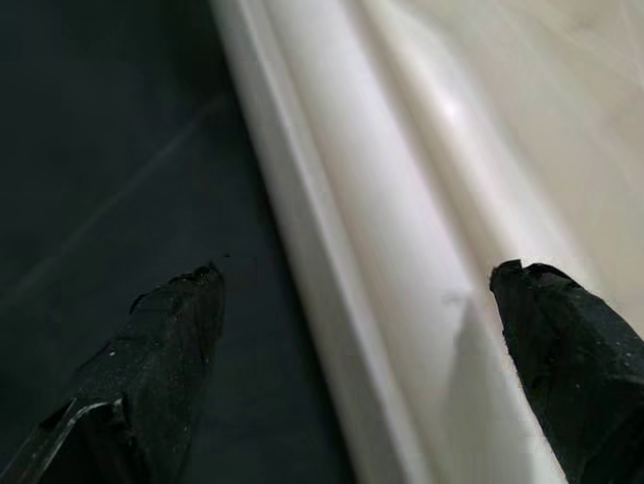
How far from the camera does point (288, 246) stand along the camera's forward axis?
15.3cm

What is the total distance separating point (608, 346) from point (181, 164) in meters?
0.156

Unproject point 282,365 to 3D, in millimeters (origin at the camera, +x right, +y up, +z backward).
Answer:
(-14, -43, -144)

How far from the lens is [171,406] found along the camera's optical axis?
7.1cm

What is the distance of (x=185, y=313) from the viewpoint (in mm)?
79

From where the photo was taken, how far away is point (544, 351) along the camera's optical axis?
0.260 ft

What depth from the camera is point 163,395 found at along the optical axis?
6.8 centimetres

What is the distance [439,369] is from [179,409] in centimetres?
6.6

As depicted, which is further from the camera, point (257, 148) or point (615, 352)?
point (257, 148)

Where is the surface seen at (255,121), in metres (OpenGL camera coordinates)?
(-0.028, 0.051, -0.173)

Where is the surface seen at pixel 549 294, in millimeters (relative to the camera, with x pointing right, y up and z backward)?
(44, -10, -79)

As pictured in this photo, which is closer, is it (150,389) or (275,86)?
(150,389)

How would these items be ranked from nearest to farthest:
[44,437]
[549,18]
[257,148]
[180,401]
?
[44,437], [180,401], [257,148], [549,18]

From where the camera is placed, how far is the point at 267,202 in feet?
0.569

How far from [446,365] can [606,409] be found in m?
0.047

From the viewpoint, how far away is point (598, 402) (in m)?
0.065

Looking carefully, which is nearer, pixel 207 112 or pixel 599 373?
pixel 599 373

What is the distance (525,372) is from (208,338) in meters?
0.069

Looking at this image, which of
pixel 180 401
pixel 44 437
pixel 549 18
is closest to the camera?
pixel 44 437

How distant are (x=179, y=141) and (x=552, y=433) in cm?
16.2

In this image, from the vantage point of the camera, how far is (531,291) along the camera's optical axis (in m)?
0.083

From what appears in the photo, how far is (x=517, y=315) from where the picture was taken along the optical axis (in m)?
0.090
